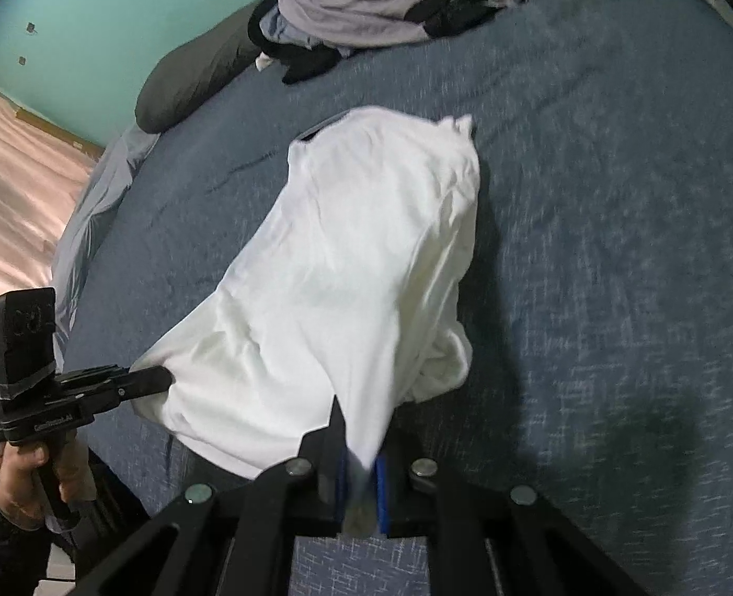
Query: Is it the surface at (424, 56) or the surface at (102, 295) that's closer to the camera?
Result: The surface at (424, 56)
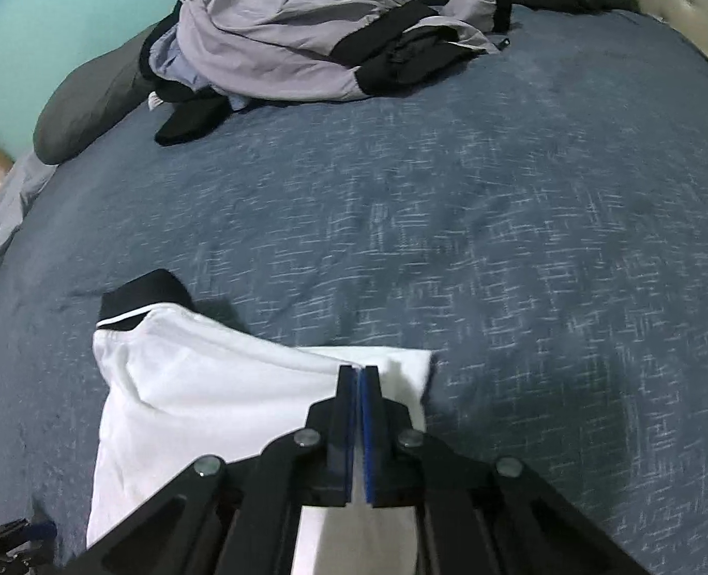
Query: Is it the surface at (364, 28) or the surface at (183, 354) that's closer to the camera?
Result: The surface at (183, 354)
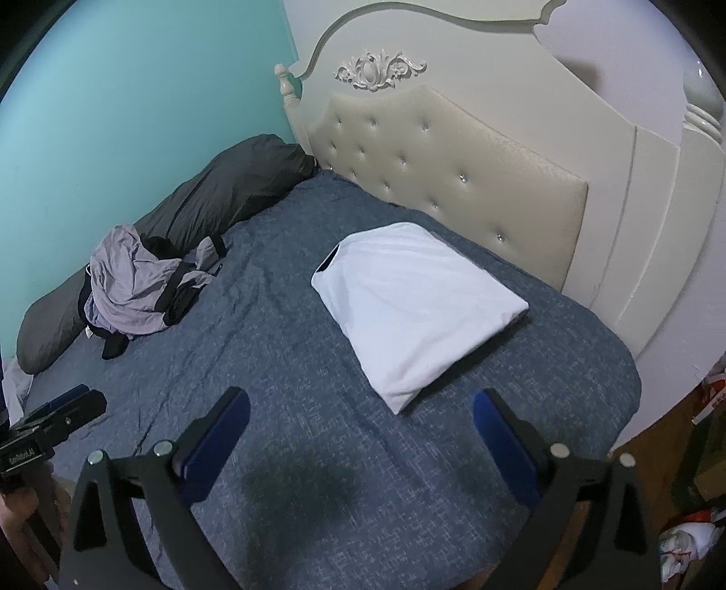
Query: Is it the surface at (393, 410) or the surface at (192, 236) that's closer to the camera?
Result: The surface at (393, 410)
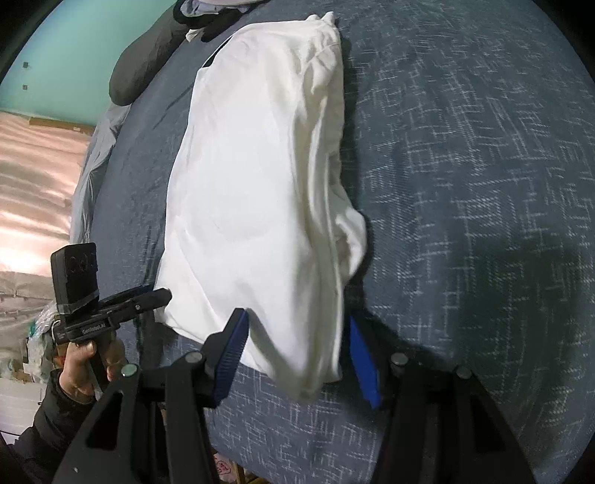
Query: Is it the surface at (439, 241) or the surface at (348, 134) that's closer to the camera?
Result: The surface at (439, 241)
